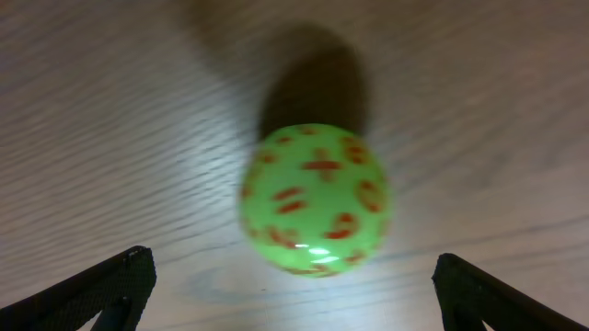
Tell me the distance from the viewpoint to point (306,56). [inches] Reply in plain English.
Point (306,56) appears at a camera distance of 5.2 in.

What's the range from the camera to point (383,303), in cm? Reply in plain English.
Point (383,303) lies at roughly 23.4 cm from the camera.

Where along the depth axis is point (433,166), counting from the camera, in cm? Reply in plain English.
The camera is separated from point (433,166) by 16.7 cm.

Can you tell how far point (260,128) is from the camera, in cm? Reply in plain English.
The z-distance from the camera to point (260,128) is 15.1 cm.

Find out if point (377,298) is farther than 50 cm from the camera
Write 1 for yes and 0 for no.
0

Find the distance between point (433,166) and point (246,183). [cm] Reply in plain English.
Point (433,166) and point (246,183) sit about 11.1 cm from each other.

